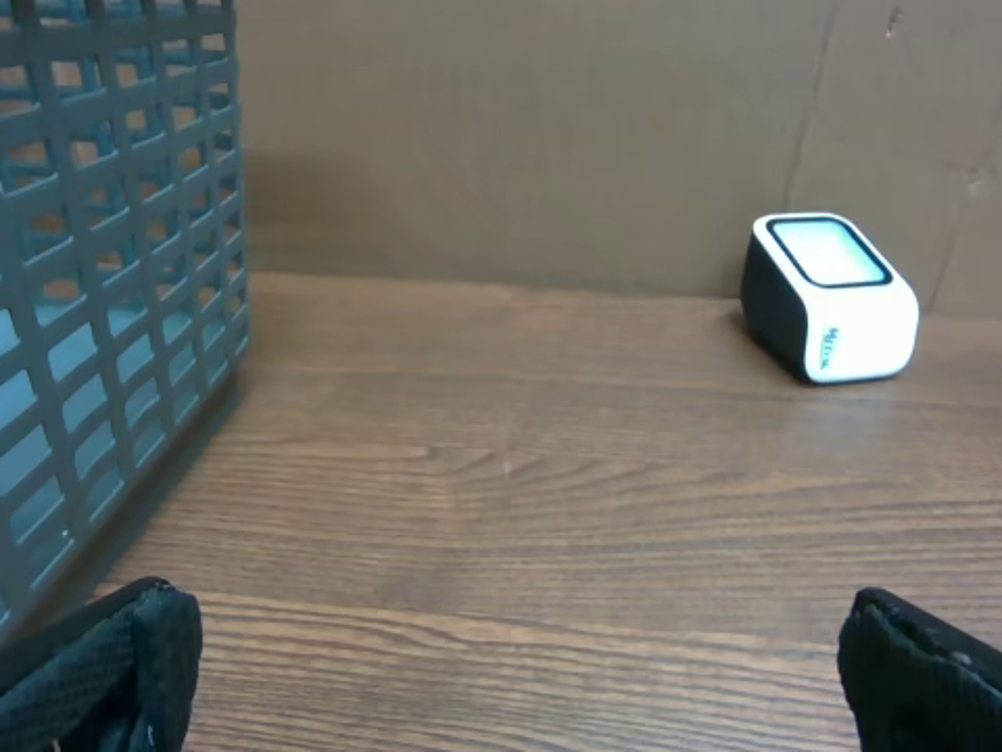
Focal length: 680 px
Taking depth into account, the basket at column 53, row 314 and the scanner at column 827, row 297 are 44.2cm apart.
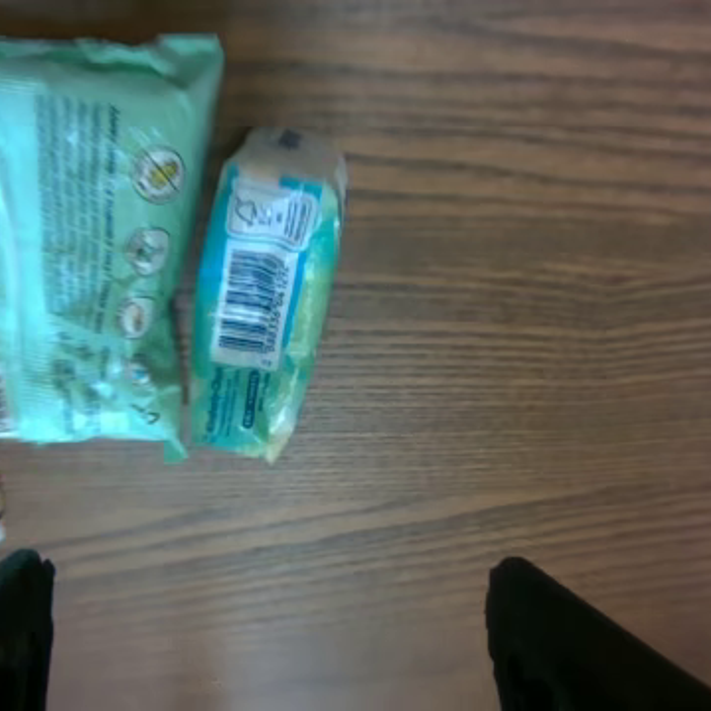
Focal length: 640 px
Taking depth into account, the small teal packet at column 259, row 297 and the larger teal packet at column 44, row 236 are 5.6cm apart.
